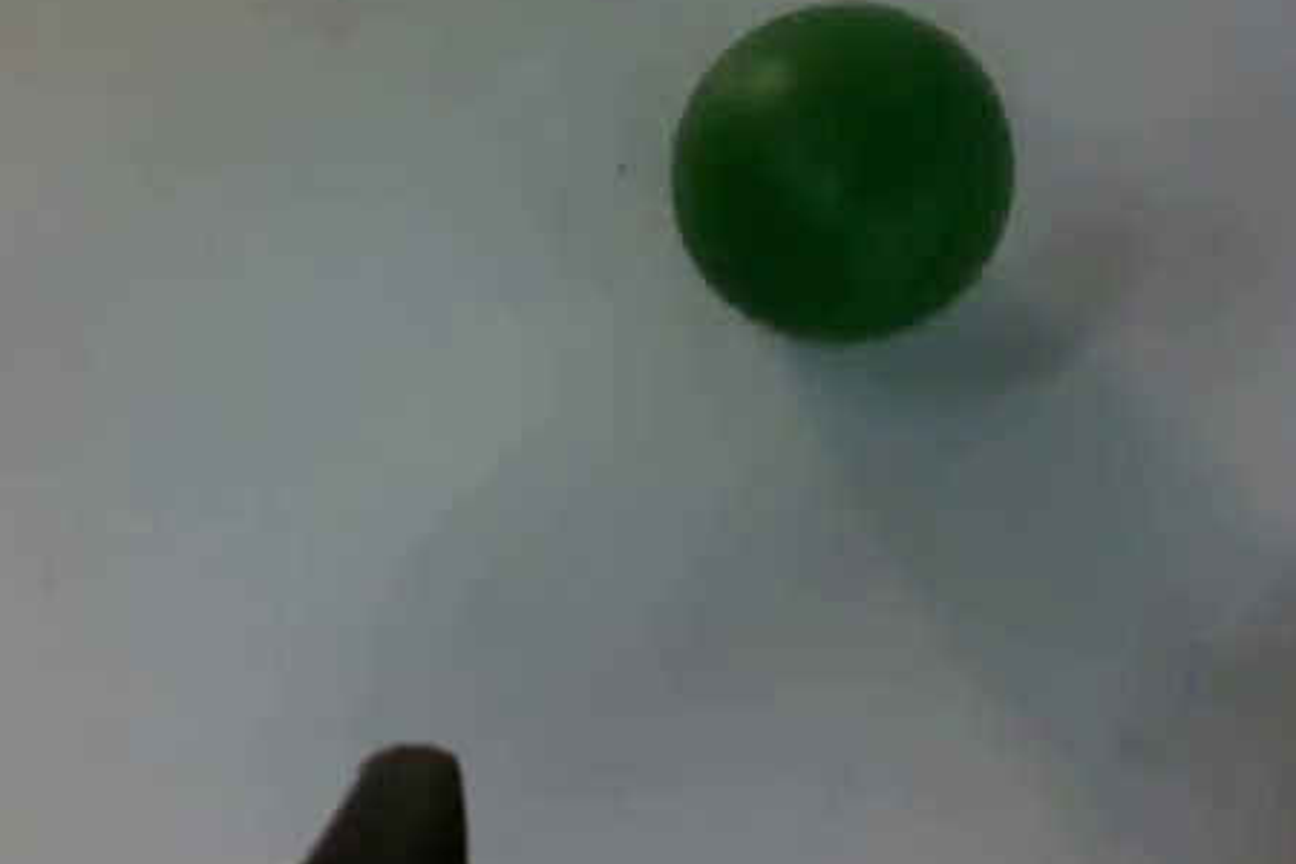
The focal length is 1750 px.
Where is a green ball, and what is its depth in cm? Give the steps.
Pixel: (842, 148)
Edges: (675, 172), (1012, 172)
Size in the image = 1012 - 675 = 337 px
True size ≈ 4.2 cm
Distance from the camera = focal length * true size / size in the image = 1750 * 4.2 / 337 = 21.8 cm
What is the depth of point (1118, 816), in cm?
23.1
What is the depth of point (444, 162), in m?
0.251
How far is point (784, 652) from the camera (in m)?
0.236
